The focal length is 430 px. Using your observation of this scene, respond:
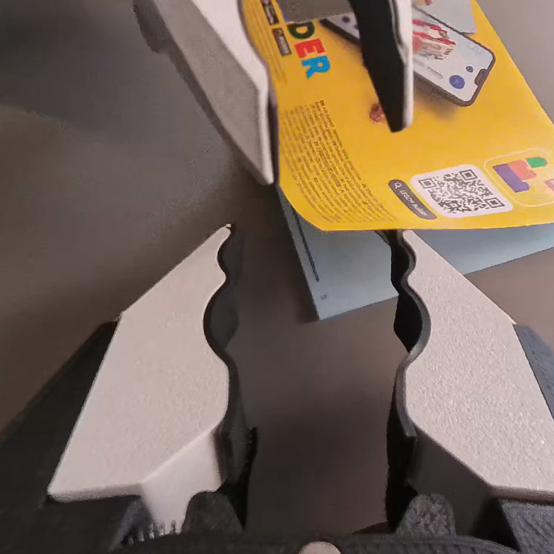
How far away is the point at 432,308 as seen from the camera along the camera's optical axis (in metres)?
0.096

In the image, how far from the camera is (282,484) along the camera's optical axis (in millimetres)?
146

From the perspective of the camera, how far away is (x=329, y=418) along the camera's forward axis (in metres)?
0.152

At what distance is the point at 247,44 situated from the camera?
10.3 cm

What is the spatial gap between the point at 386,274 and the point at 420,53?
11.5cm

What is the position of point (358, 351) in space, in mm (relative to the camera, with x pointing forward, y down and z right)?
(159, 28, 31)

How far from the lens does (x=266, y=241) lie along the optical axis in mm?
177

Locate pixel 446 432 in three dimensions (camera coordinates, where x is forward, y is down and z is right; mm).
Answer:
(69, 26, 28)

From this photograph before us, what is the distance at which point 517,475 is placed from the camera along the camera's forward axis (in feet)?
0.203

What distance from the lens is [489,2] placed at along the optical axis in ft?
0.686

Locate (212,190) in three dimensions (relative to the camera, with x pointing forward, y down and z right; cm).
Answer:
(18.8, -3.6, -2.6)

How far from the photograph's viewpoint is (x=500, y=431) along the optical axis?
68 millimetres

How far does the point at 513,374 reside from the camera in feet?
0.257
